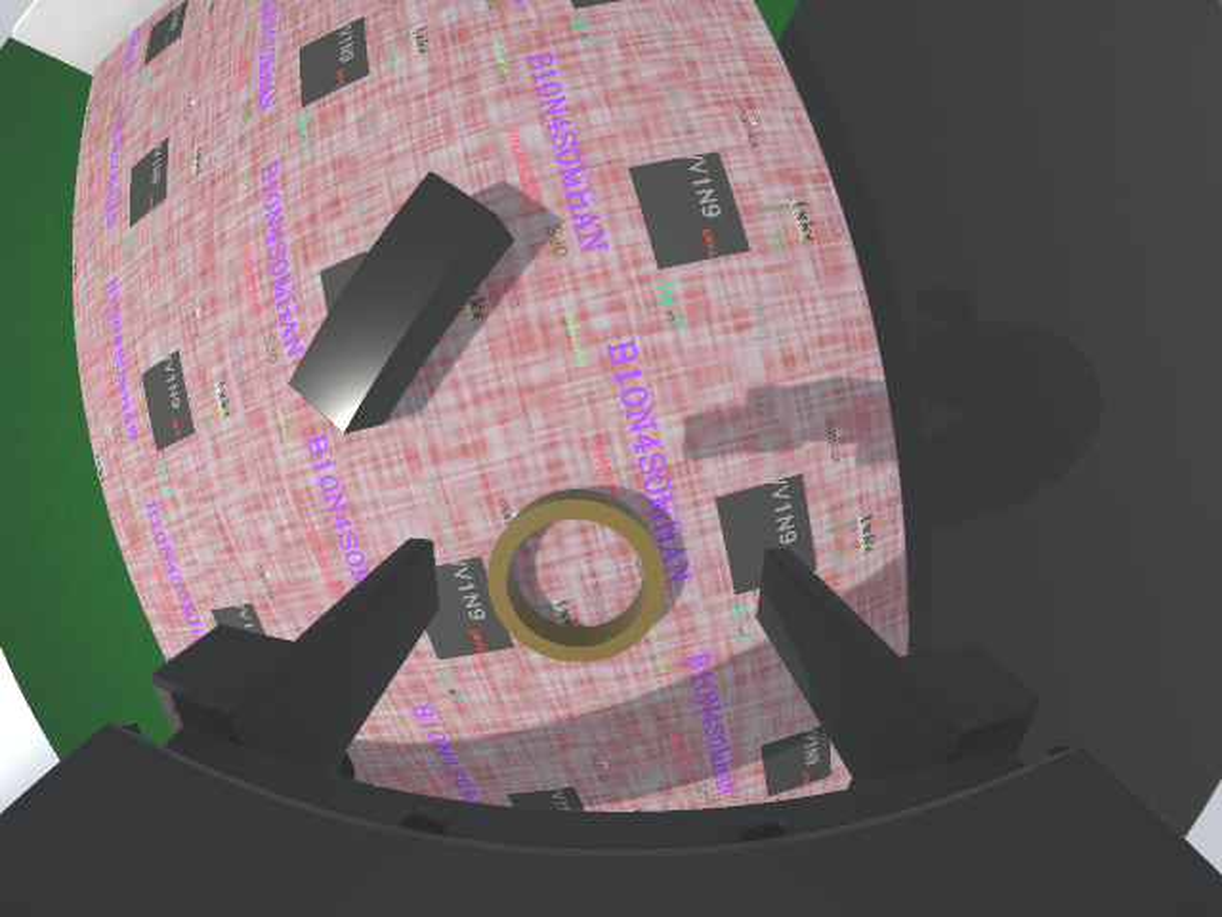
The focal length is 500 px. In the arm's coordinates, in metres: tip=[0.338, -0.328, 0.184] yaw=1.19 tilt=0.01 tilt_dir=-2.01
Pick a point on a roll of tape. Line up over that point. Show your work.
Roll of tape: at (564, 635)
Where the gripper would land: (603, 473)
Error right in the picture ≈ -0.020 m
Error up in the picture ≈ -0.094 m
Picture right, in the arm's axes = (cos(yaw), sin(yaw)) = (cos(1.19), sin(1.19)) = (0.372, 0.928)
Picture up, in the arm's axes = (-sin(yaw), cos(yaw)) = (-0.928, 0.372)
Move = error right * picture right + error up * picture up = -0.020 * (0.372, 0.928) + (-0.094) * (-0.928, 0.372) = (0.080, -0.054) m
Target = tip + move = (0.338, -0.328) + (0.080, -0.054) = (0.418, -0.382) m
Distance to move = sqrt(0.080^2 + (-0.054)^2) = 0.097 m
Lined up before moving (within 0.02 m)? 0.097 >= 0.02, so no
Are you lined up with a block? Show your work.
Block: at (400, 304)
Where the gripper would land: (603, 473)
Error right in the picture ≈ -0.097 m
Error up in the picture ≈ 0.087 m
Picture right, in the arm's axes = (cos(yaw), sin(yaw)) = (cos(1.19), sin(1.19)) = (0.372, 0.928)
Picture up, in the arm's axes = (-sin(yaw), cos(yaw)) = (-0.928, 0.372)
Move = error right * picture right + error up * picture up = -0.097 * (0.372, 0.928) + 0.087 * (-0.928, 0.372) = (-0.117, -0.058) m
Target = tip + move = (0.338, -0.328) + (-0.117, -0.058) = (0.221, -0.386) m
Distance to move = sqrt((-0.117)^2 + (-0.058)^2) = 0.131 m
Lined up (within 0.02 m)? 0.131 >= 0.02, so no
